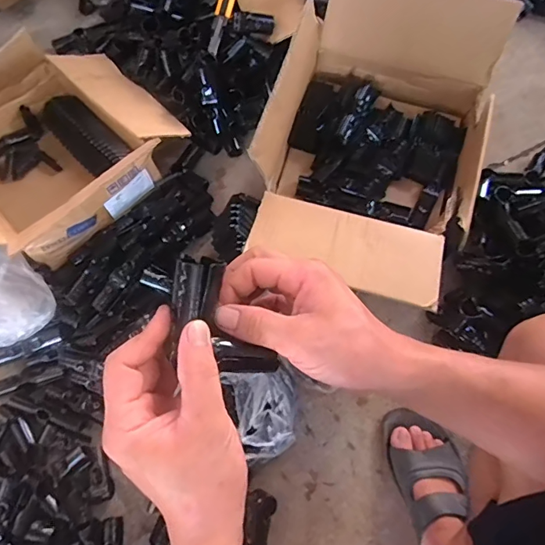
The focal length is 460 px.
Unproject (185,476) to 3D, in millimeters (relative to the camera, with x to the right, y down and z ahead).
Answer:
(-52, 120, 284)

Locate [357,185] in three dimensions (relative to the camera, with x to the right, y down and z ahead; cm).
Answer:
(15.5, -15.9, 83.1)

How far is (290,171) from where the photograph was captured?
84.9 cm

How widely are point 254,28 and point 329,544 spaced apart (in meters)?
0.91

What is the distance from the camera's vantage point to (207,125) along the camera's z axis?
912 millimetres

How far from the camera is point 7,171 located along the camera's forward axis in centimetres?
93.4

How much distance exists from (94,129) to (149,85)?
0.491ft

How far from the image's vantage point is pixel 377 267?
2.309 ft

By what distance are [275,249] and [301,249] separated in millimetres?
39

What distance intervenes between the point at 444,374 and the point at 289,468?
1.702 ft

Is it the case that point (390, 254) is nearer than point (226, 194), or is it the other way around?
point (390, 254)

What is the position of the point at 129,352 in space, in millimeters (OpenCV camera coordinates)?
(-92, 51, 305)

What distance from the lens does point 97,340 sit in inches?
31.75

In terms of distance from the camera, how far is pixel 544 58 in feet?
3.29

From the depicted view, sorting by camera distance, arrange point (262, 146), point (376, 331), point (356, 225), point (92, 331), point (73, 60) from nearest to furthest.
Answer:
point (376, 331) < point (262, 146) < point (356, 225) < point (92, 331) < point (73, 60)

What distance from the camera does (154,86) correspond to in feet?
3.15

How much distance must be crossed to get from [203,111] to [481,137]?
1.691ft

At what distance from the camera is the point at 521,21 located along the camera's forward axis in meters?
1.02

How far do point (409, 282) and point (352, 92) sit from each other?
391 millimetres

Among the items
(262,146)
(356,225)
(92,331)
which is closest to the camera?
(262,146)

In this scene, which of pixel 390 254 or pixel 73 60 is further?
pixel 73 60

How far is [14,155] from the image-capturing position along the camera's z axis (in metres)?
0.94
